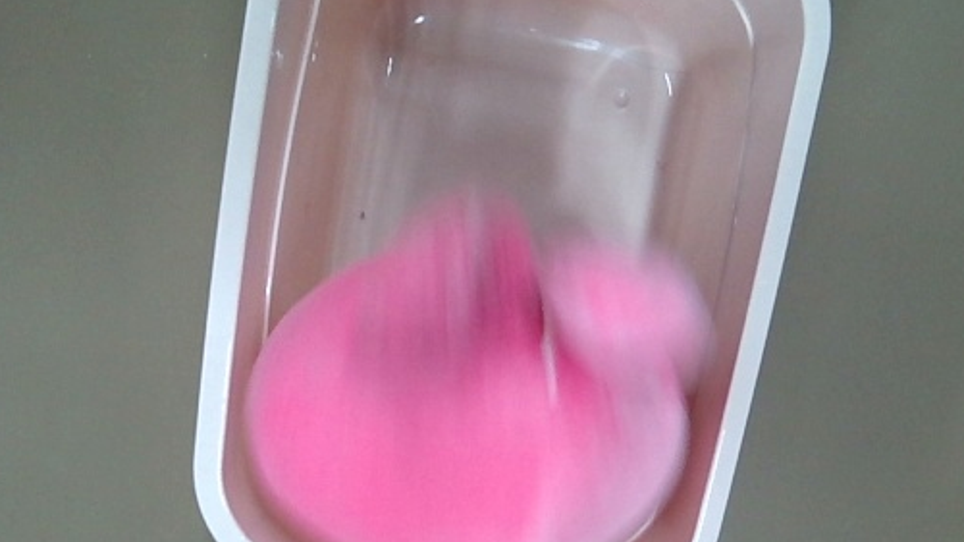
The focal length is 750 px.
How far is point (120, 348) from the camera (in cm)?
44.2
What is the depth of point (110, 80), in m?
0.417
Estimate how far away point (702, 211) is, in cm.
40.6
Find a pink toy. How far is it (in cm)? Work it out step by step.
Location: (467, 421)
Endpoints: (276, 330), (675, 474)
Size in pixels = sqrt((675 - 276)^2 + (474 - 330)^2) = 424 px
Real size: about 16.1 cm
Depth = focal length * real size / size in pixels = 750 * 16.1 / 424 = 28.5 cm
